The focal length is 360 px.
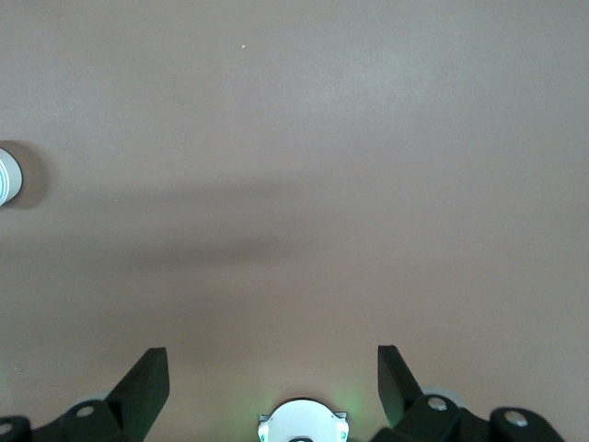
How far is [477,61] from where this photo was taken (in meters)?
0.557

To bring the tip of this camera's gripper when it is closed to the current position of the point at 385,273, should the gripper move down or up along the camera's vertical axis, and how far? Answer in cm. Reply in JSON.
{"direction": "down", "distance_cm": 3.3}

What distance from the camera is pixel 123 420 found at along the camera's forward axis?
4.48 inches

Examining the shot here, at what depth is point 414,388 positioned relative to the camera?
0.115 m

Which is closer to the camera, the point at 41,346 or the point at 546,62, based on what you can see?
the point at 546,62

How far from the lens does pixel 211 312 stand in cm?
68.5

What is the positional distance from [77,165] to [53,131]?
66mm

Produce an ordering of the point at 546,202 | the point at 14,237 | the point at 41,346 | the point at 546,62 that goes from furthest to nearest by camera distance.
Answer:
the point at 41,346
the point at 14,237
the point at 546,202
the point at 546,62

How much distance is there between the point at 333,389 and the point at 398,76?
1.973 feet

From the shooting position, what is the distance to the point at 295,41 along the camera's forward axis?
1.827ft

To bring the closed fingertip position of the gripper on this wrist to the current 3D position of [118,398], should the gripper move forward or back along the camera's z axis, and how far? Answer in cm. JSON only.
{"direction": "back", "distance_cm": 5.0}

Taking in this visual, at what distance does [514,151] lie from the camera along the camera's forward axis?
1.940 ft

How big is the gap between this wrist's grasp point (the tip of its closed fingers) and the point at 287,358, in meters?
0.582

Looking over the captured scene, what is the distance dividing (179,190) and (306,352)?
392 millimetres

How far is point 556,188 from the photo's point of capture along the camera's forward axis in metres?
0.605

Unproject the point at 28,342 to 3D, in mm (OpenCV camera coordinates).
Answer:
(-543, 242, 712)

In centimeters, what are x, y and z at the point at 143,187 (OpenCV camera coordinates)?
(-27.1, -6.2, 62.5)

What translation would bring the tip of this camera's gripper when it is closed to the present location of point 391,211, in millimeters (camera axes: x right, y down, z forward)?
(176, -79, 459)

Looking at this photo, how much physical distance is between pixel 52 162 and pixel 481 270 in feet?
2.589

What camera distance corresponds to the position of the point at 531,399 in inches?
28.17

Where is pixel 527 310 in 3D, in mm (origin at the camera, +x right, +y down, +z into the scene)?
(436, 167, 665)

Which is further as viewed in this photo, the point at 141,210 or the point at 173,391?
the point at 173,391

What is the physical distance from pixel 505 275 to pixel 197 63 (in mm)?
652

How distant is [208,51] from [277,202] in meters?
0.267

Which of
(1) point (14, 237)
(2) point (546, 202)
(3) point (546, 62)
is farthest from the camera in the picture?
(1) point (14, 237)

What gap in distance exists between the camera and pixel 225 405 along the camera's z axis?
740 millimetres

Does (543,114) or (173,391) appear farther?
(173,391)
